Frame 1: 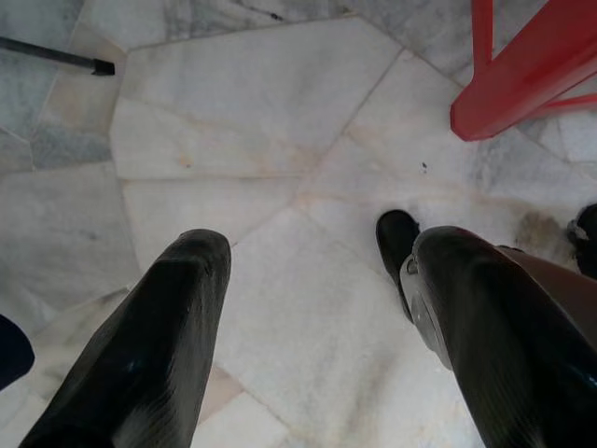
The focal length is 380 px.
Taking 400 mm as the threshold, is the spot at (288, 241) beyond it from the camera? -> yes
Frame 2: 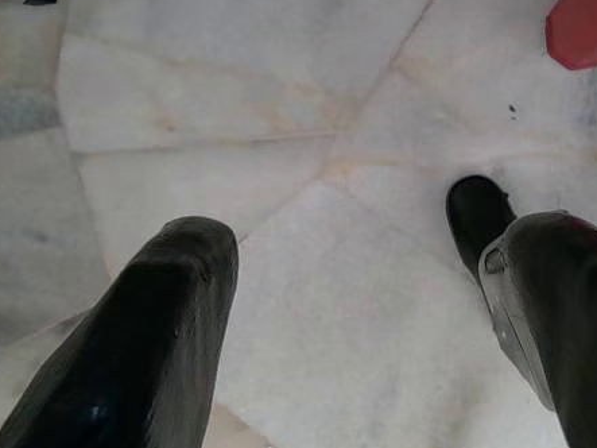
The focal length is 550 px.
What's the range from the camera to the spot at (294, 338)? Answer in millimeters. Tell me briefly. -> 671 mm, roughly.
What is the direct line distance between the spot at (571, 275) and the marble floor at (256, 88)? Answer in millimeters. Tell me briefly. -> Around 608 mm.
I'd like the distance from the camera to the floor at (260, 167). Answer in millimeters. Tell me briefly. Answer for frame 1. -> Roughly 654 mm.
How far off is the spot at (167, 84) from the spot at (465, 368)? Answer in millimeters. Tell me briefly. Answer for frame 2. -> approx 492 mm
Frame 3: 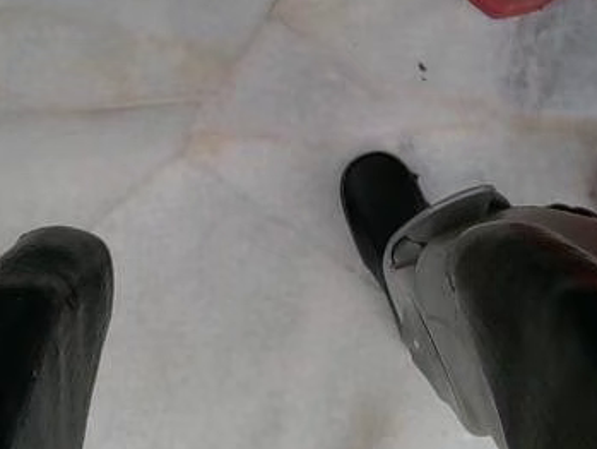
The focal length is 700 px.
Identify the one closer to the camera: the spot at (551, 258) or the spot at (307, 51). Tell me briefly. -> That would be the spot at (551, 258).
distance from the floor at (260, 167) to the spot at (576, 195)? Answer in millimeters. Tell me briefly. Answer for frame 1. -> 510 mm or so.
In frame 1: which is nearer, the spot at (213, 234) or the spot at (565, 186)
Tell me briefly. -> The spot at (213, 234) is in front.
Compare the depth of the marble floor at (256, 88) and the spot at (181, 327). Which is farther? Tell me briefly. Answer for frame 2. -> The marble floor at (256, 88) sits farther back.
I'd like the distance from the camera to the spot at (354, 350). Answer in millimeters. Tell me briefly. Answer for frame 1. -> Around 644 mm.
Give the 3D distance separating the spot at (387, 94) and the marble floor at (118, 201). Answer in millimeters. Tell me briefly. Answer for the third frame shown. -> Just about 265 mm.
